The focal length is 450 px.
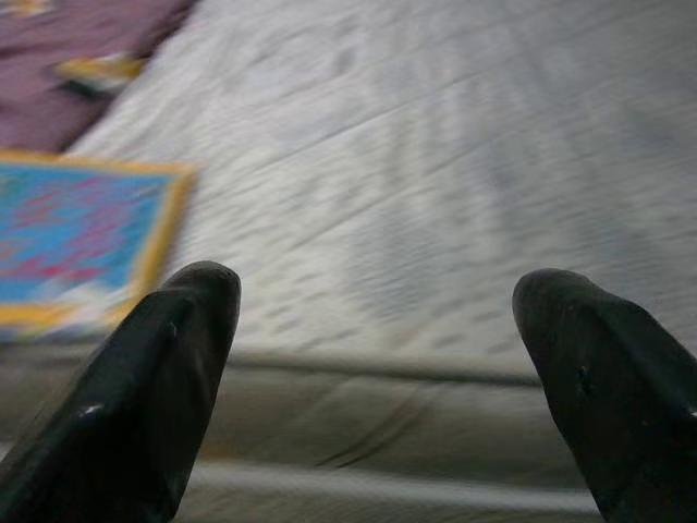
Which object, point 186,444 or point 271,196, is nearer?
point 186,444

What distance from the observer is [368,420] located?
21.6 cm

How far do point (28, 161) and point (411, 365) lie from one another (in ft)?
1.02

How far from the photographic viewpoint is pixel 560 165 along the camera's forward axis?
0.34m

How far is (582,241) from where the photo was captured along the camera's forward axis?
277 millimetres

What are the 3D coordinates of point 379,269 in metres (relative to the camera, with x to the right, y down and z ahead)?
(0.017, 0.005, 0.264)

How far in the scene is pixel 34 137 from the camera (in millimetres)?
358

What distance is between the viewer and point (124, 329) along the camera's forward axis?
2.65 inches

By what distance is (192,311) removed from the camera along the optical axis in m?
0.07

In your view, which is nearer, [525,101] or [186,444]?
[186,444]

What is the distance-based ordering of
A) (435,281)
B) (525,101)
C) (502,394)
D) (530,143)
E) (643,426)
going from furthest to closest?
(525,101) > (530,143) > (435,281) > (502,394) > (643,426)

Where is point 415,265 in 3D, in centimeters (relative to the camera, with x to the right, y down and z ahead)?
(3.9, 0.2, 26.5)

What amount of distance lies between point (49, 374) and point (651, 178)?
16.12 inches

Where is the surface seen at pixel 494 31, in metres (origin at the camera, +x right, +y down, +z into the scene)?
(0.188, -0.300, 0.569)

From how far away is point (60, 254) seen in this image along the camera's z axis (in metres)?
0.26

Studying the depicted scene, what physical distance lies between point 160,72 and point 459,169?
0.37 meters

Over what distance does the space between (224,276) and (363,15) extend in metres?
0.63

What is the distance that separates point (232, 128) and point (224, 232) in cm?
14.6

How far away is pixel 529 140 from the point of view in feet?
1.21

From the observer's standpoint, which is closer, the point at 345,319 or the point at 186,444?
the point at 186,444

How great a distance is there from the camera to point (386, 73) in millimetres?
475

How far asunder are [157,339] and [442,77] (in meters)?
0.47

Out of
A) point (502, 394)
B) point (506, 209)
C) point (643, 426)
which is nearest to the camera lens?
point (643, 426)
